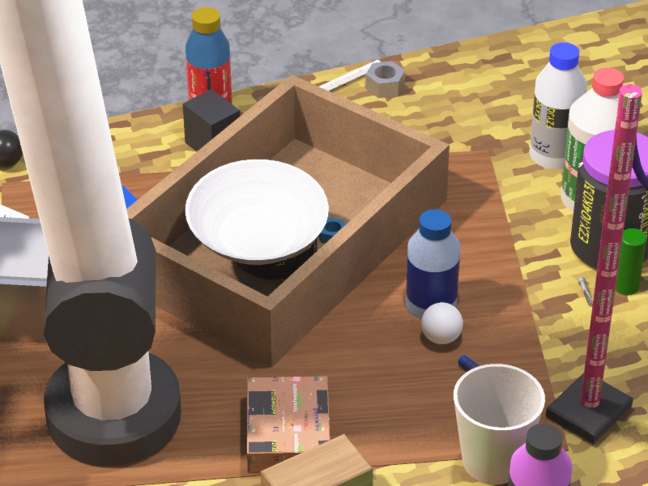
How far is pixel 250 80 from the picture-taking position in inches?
126.90

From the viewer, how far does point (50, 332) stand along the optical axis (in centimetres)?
165.0

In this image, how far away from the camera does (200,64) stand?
206.7 centimetres

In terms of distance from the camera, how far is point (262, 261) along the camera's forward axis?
6.088ft

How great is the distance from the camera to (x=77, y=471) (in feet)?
5.743

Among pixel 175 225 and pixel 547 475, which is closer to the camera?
pixel 547 475

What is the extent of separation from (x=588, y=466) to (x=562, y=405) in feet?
0.213

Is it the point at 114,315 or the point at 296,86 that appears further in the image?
the point at 296,86

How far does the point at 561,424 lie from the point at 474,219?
0.295 meters

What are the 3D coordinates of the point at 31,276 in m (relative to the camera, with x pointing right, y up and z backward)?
(-0.290, -0.033, -1.935)

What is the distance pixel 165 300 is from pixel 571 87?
47.4 centimetres

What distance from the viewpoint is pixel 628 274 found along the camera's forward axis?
6.242ft

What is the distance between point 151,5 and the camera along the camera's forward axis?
11.101 feet

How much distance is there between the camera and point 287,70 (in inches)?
127.68

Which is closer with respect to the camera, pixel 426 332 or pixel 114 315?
pixel 114 315

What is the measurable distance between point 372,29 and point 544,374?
1573 mm

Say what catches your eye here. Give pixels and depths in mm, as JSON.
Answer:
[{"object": "bottle", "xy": [207, 56], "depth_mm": 2060}, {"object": "ball", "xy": [441, 323], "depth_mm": 1843}]

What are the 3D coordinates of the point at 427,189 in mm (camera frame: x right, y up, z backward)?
(105, 54, -1976)
